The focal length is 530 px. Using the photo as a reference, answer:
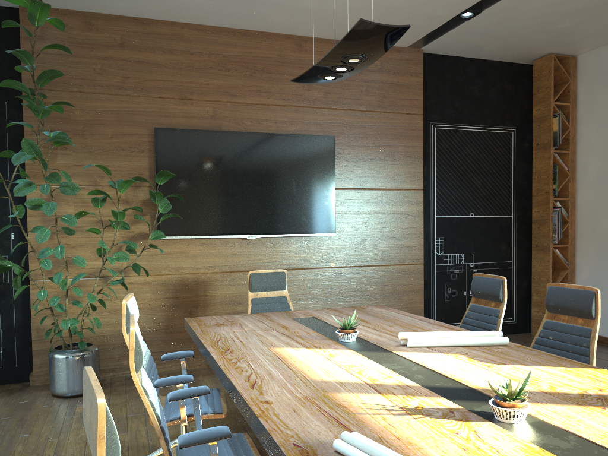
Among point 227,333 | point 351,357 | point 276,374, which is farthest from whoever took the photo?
point 227,333

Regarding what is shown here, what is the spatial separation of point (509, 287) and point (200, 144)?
15.0 ft

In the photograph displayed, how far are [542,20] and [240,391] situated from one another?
5379mm

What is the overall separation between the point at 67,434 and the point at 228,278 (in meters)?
2.39

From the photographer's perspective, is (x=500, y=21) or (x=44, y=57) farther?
(x=500, y=21)

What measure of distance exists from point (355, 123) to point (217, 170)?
5.84ft

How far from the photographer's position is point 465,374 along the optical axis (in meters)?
2.56

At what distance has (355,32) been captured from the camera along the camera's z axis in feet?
9.36

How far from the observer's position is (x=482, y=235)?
23.2 ft

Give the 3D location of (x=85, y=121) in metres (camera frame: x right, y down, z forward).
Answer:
(-2.20, -1.32, 5.30)

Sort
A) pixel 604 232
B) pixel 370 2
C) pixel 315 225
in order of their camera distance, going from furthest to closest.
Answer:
1. pixel 604 232
2. pixel 315 225
3. pixel 370 2

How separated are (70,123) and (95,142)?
11.4 inches

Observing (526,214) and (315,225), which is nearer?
(315,225)

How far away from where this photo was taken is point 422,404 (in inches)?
84.4

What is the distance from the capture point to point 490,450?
1694 millimetres

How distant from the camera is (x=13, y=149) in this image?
17.0 ft

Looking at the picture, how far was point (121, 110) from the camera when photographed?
17.8ft

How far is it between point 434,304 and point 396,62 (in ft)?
10.1

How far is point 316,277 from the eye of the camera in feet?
20.3

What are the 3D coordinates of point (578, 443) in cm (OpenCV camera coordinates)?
(91, 63, 175)

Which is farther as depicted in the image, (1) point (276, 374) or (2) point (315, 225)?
(2) point (315, 225)

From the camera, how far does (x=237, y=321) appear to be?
162 inches

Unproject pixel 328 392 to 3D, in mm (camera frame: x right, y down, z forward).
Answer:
(106, 616, 2315)
